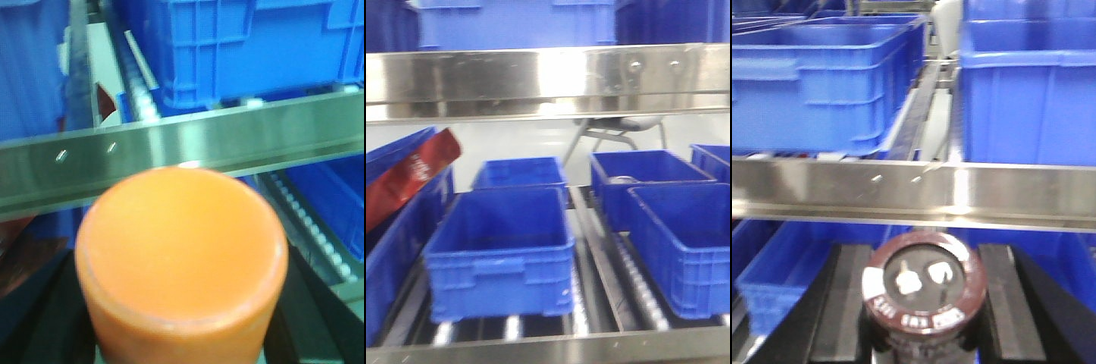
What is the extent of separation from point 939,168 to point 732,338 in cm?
72.2

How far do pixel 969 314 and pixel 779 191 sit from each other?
0.500m

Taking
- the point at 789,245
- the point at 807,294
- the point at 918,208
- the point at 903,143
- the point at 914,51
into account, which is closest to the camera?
the point at 807,294

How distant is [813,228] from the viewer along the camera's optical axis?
1.177 meters

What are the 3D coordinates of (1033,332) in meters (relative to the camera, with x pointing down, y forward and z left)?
(0.032, 0.080, -0.025)

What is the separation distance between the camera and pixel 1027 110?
0.470 m

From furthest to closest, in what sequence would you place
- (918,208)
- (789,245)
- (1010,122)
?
(789,245)
(918,208)
(1010,122)

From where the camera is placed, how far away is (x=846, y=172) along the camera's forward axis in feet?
1.681

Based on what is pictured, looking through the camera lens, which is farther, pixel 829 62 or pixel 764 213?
pixel 764 213

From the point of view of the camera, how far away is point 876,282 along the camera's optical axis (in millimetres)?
88

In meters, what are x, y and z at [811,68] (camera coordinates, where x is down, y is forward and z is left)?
(-0.152, 0.504, 0.136)

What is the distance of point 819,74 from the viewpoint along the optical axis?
509 millimetres

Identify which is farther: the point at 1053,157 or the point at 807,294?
the point at 1053,157

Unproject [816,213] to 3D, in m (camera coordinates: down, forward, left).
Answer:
(0.045, 0.549, 0.140)

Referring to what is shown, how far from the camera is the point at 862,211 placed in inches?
21.57

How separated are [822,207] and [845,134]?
4.41 inches

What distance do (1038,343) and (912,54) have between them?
96.2cm

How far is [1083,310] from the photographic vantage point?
0.079 metres

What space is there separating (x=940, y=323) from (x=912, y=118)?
26.89 inches

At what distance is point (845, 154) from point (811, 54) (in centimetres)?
15.1

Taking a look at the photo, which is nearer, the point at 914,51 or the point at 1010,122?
the point at 1010,122

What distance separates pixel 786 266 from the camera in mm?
1096

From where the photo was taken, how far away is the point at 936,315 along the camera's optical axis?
8.1cm
